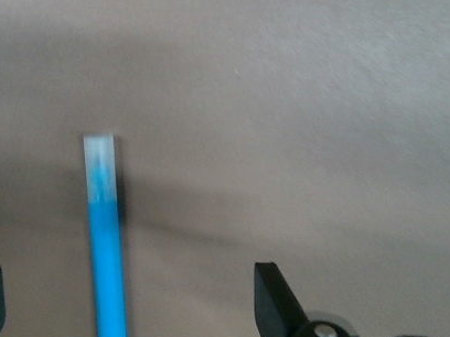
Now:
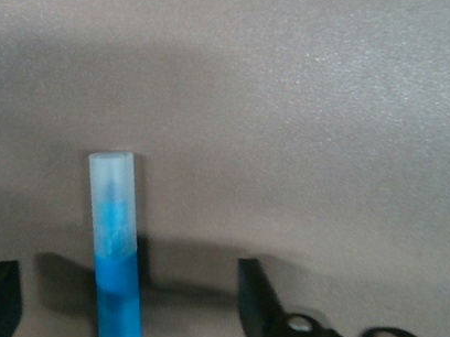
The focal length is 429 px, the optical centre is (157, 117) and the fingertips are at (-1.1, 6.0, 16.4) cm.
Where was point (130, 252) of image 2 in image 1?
[113, 205]
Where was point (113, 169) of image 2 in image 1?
[99, 145]
